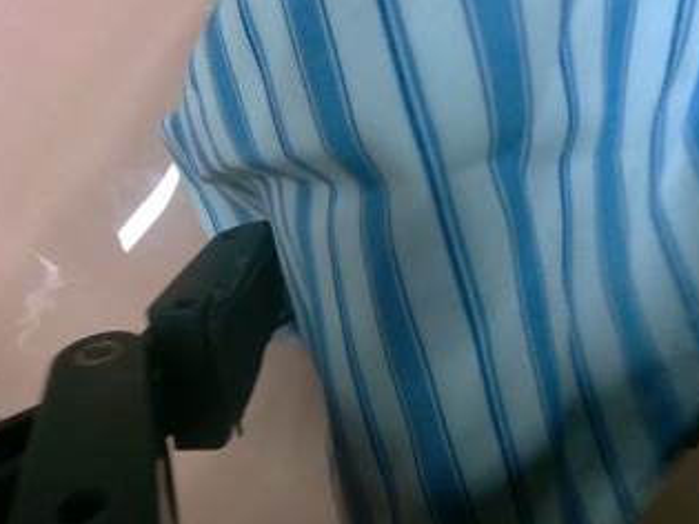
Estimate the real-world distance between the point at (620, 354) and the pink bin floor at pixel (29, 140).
around 5.4 inches

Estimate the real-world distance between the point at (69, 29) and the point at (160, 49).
around 0.9 inches

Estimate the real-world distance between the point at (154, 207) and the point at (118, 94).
around 1.1 inches

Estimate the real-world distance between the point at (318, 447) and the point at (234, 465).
around 1.0 inches

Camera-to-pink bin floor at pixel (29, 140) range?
around 4.9 inches

